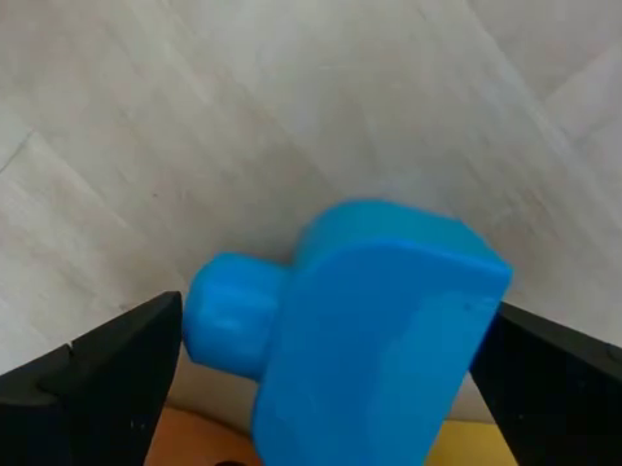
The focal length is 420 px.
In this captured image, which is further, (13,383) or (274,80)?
(274,80)

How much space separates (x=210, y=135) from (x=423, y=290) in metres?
0.061

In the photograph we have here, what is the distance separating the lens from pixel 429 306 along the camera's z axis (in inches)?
2.96

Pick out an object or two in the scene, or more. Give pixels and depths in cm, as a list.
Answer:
- blue brick [360,329]: 7.7 cm

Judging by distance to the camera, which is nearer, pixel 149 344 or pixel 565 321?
pixel 149 344

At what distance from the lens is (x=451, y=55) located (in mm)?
93

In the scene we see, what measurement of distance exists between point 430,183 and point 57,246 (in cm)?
9.9

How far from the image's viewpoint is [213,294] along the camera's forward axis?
0.085 metres

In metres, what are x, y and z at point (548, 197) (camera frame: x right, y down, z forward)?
(0.054, -0.008, 0.100)

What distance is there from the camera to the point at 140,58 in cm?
9.6

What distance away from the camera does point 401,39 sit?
9.2 centimetres

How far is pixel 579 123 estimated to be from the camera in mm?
96

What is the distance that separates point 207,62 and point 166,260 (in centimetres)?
5.1

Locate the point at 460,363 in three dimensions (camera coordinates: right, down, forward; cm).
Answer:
(2.7, 2.3, 7.7)

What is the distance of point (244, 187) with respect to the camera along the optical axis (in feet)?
0.338

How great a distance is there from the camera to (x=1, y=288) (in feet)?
0.376

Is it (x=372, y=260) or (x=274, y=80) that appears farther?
(x=274, y=80)
